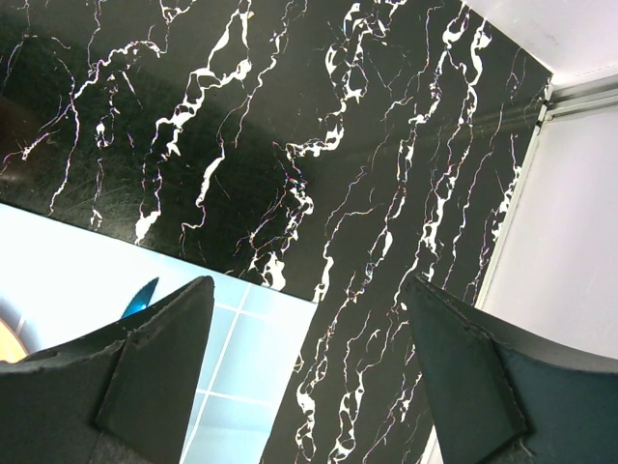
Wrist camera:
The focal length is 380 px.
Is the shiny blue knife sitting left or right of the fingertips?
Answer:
left
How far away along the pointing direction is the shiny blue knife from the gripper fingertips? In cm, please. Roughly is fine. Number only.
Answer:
9
